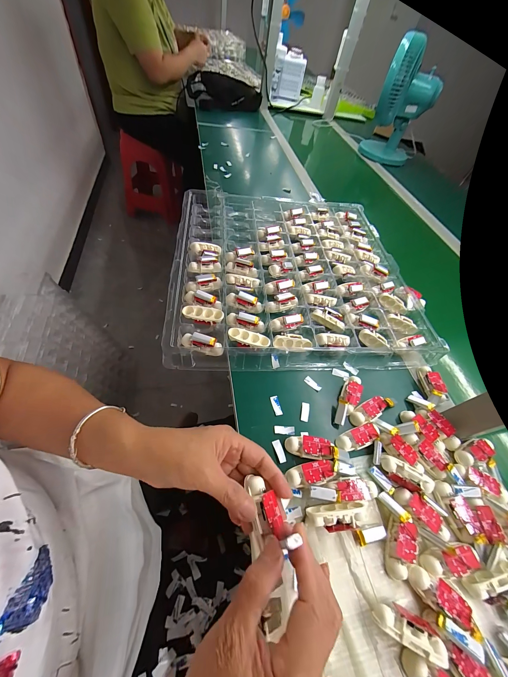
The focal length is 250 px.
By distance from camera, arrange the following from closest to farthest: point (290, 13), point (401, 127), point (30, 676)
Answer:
point (30, 676) < point (401, 127) < point (290, 13)

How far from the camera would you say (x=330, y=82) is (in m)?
1.139

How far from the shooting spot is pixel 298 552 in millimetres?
180

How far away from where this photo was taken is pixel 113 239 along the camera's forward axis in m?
1.631

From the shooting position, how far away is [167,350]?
344mm

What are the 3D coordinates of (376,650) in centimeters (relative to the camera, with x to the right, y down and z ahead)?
(11.2, 28.8, 22.7)

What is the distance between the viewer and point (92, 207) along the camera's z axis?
1.569 meters

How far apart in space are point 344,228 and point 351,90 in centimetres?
109.7

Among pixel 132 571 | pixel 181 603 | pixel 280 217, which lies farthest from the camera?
pixel 280 217

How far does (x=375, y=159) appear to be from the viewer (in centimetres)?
97.9

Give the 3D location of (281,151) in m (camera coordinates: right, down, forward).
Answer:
(0.126, -0.858, 1.129)

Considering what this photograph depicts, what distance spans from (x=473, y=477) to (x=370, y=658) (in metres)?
0.220

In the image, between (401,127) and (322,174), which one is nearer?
(401,127)

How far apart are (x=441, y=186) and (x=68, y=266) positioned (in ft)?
6.271

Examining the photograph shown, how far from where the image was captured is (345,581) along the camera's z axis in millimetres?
253

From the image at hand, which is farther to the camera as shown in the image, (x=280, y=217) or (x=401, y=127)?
(x=401, y=127)

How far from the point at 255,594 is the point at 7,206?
163.6 cm

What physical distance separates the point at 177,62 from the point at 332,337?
1657 millimetres

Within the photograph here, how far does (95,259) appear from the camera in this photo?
142.6cm

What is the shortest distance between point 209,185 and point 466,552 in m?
0.866

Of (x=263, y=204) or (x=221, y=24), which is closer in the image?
(x=263, y=204)

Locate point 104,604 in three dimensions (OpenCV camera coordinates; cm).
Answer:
(-15.6, 27.8, 25.7)

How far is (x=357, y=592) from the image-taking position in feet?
0.817
